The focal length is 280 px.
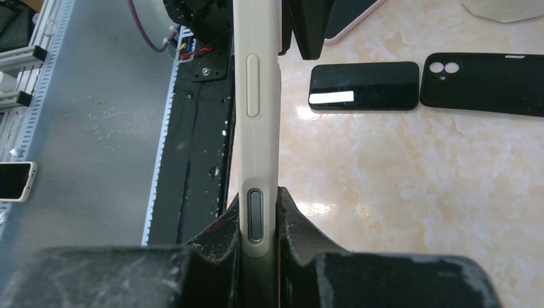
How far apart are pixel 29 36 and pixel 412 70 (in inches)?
112.72

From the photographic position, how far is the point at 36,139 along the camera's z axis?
588mm

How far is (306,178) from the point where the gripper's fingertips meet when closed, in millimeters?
245

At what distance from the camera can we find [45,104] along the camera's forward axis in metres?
0.61

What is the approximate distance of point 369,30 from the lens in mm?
420

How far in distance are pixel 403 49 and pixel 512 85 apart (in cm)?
13.7

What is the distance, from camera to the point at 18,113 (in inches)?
24.89

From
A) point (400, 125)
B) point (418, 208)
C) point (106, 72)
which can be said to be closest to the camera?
point (418, 208)

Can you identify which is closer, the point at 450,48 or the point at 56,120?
the point at 450,48

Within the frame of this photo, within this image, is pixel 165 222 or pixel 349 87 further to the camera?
pixel 165 222

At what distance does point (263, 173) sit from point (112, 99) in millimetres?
572

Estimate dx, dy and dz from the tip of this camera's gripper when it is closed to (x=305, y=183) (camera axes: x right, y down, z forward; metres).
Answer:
(0.050, 0.017, 0.238)

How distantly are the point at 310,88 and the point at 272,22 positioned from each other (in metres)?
0.35

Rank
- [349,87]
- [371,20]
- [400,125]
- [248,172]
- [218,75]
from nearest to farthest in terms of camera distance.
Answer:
[248,172], [400,125], [349,87], [371,20], [218,75]

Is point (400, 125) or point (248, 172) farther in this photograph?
point (400, 125)

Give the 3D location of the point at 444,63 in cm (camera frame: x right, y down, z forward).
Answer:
(23.1, -12.4, 36.8)

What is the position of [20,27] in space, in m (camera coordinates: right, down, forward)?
(-2.029, -1.033, 2.219)

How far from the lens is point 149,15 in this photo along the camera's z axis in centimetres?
58.6

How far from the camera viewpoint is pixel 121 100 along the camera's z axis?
540 mm

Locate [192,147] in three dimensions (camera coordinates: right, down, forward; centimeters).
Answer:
(-13.1, -1.4, 45.7)

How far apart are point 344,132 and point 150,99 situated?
0.36 metres

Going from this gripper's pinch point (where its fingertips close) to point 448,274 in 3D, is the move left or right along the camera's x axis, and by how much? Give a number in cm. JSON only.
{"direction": "right", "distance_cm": 2.5}

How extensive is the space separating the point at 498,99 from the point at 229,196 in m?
0.37

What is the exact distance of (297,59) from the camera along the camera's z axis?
445mm

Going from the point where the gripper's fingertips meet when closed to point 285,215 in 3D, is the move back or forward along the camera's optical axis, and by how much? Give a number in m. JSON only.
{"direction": "back", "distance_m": 0.046}

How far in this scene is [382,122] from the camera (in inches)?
14.79

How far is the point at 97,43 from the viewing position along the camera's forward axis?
2.020 ft
